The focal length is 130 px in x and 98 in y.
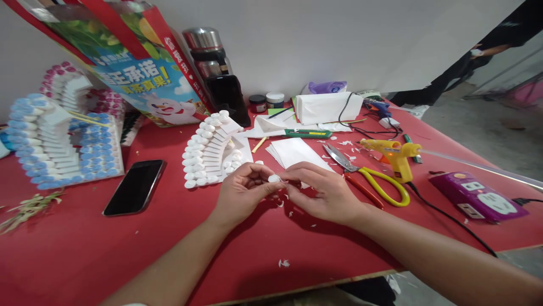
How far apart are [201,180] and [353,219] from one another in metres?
0.27

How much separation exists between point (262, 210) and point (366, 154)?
0.969 feet

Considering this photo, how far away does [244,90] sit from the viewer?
429 mm

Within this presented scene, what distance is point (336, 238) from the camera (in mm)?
207

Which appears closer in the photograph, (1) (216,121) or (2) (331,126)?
(1) (216,121)

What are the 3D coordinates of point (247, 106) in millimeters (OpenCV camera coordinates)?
(-75, -207, 437)

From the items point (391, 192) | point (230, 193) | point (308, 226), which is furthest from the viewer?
point (391, 192)

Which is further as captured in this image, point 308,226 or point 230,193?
point 308,226

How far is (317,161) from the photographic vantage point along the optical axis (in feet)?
1.00

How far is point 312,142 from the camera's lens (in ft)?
1.15

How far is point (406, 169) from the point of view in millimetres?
249

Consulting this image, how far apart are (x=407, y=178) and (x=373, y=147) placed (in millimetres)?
96

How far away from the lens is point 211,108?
0.39m

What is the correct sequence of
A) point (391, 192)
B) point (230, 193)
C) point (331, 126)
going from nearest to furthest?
point (230, 193), point (391, 192), point (331, 126)

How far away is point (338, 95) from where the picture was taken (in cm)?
36.1

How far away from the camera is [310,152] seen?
0.32 m

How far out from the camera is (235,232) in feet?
0.73

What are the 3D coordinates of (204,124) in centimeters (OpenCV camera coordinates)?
(-14.6, -8.4, 29.1)

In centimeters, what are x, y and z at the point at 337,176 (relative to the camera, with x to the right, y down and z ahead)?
(8.7, 4.1, 17.0)

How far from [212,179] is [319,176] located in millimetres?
213

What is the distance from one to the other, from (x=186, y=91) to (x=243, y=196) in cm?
33.8

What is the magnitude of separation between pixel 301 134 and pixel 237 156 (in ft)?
0.61

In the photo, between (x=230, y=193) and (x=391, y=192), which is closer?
(x=230, y=193)
